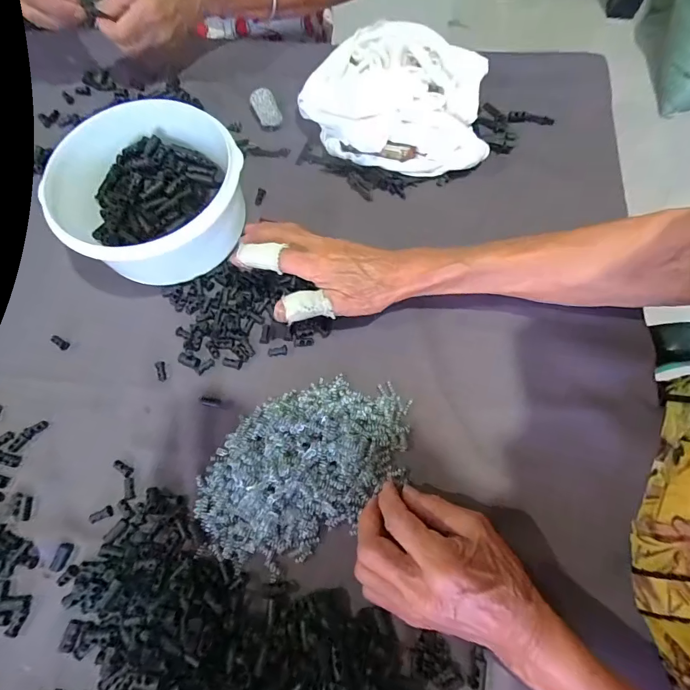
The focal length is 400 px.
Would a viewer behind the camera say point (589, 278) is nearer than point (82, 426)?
Yes

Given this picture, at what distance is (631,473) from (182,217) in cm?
44.1

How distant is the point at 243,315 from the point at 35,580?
25.7cm

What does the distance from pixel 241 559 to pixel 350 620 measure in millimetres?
90

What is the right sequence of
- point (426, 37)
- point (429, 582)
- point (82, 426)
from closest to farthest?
point (429, 582) < point (82, 426) < point (426, 37)

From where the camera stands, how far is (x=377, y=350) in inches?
14.19

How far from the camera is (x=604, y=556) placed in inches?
11.52

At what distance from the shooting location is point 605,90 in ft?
1.45

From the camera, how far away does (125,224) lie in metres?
0.38

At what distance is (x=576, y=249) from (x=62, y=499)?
452 mm

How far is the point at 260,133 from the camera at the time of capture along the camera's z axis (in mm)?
446

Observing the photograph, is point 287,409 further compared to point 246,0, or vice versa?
point 246,0

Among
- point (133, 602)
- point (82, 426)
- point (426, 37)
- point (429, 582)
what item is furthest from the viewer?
point (426, 37)

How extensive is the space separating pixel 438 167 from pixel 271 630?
0.43m

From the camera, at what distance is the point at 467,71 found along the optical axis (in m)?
0.43

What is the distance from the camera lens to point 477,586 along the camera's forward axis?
0.24m

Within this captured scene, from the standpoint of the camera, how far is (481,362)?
350mm

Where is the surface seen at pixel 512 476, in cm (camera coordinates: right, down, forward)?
(13.3, 10.5, 31.9)

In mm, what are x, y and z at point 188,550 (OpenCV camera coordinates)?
(-118, 154, 301)

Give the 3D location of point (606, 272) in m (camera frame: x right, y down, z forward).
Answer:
(0.199, -0.055, 0.305)

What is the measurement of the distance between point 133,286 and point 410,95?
0.33 metres

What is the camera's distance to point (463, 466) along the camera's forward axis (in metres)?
0.32

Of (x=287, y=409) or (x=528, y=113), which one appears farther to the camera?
(x=528, y=113)
